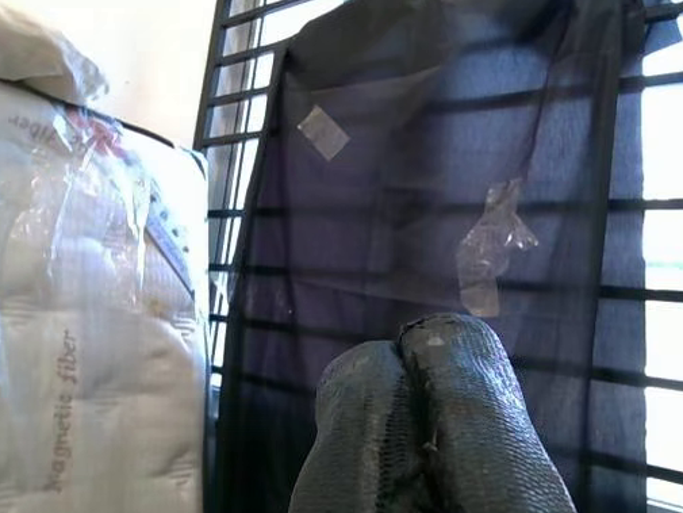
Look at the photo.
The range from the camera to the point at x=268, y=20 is 115.1 cm.
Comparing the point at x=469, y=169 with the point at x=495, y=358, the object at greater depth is the point at x=469, y=169.
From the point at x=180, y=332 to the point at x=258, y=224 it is 23.9 cm.
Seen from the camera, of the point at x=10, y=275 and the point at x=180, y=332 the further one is the point at x=180, y=332.
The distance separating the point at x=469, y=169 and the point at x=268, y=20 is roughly 61.9 cm.
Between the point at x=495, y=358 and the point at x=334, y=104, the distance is 90.4 cm.
